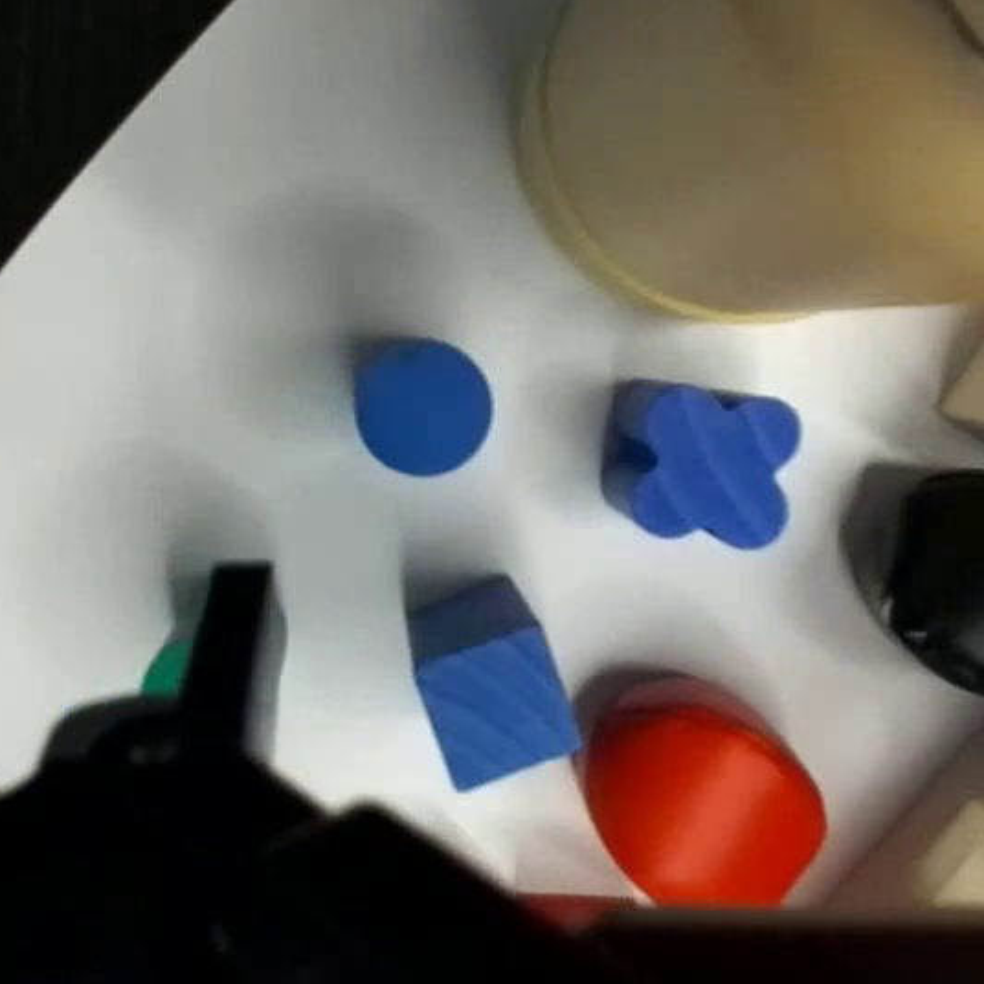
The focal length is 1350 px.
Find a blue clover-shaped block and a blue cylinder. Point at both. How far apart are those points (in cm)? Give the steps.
Blue clover-shaped block: at (705, 465), depth ≈ 30.6 cm
Blue cylinder: at (423, 406), depth ≈ 28.2 cm
Offset in the image plane ≈ 6.6 cm
Depth offset = 30.6 - 28.2 = 2.4 cm
Distance = √(offset in the image plane² + depth offset²) = √(6.6² + 2.4²) = 7.0 cm
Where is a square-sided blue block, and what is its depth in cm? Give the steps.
Pixel: (496, 683)
Edge pixels: (423, 703), (551, 657)
Size in the image = √((551 - 423)² + (703 - 657)²) = 136 px
True size ≈ 2.9 cm
Depth = focal length × true size / size in the image = 1350 × 2.9 / 136 = 28.8 cm
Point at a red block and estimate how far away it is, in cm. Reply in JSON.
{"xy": [700, 806], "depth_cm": 30.8}
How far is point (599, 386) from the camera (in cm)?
34.4
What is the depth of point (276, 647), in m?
0.156
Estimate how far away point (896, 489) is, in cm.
34.8
